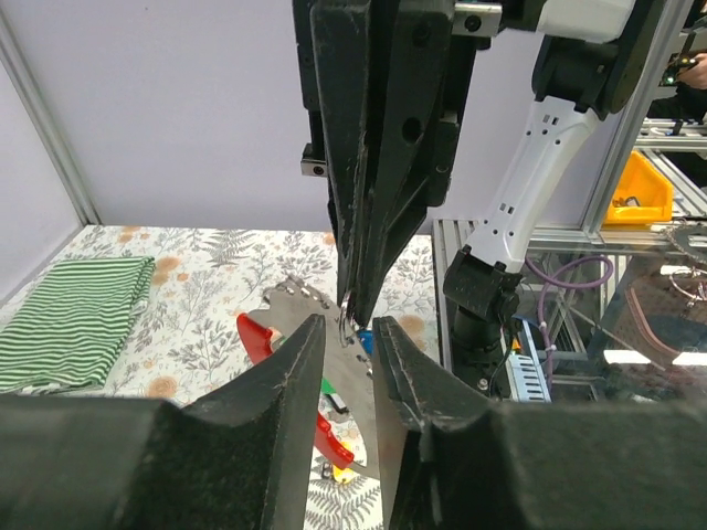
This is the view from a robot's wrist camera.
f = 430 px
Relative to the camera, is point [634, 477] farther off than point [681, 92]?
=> No
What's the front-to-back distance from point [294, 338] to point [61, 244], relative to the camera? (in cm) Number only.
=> 73.3
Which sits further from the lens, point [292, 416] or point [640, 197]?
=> point [640, 197]
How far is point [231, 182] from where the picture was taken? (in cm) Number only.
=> 84.9
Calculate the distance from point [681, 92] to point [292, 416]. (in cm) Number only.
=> 177.3
